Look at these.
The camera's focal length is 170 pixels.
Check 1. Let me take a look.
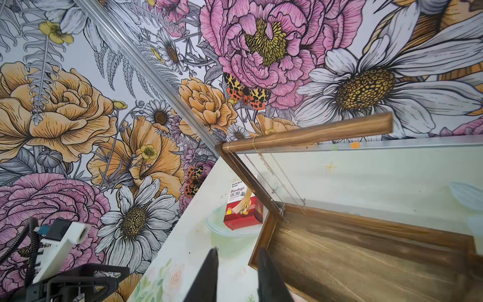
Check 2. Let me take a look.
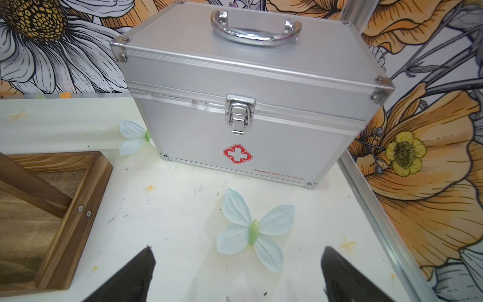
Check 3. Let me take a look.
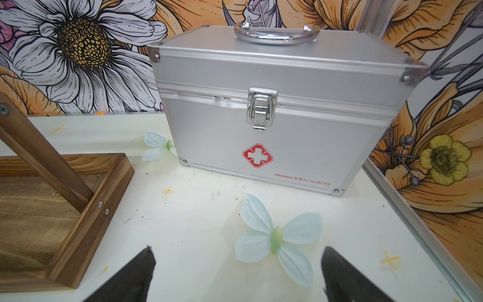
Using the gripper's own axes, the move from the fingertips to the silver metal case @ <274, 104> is four centimetres right, six centimetres up and twelve centimetres forward.
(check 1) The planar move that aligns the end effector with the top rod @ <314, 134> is eight centimetres right and three centimetres up.
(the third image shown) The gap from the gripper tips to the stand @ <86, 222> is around eighteen centimetres.
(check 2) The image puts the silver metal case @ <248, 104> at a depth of seventeen centimetres.
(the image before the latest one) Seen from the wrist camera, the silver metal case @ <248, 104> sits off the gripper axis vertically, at six centimetres up.
